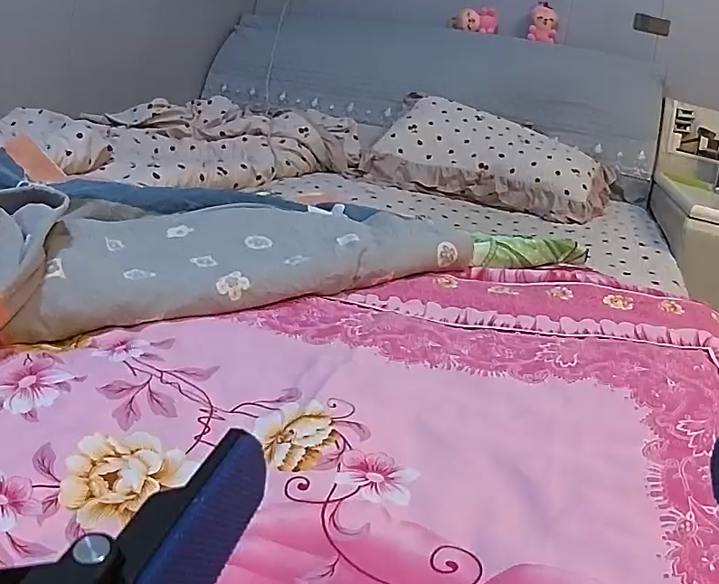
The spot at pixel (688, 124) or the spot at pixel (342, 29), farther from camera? spot at pixel (342, 29)
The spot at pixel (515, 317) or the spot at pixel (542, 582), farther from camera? spot at pixel (515, 317)
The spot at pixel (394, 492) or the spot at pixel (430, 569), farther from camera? spot at pixel (394, 492)
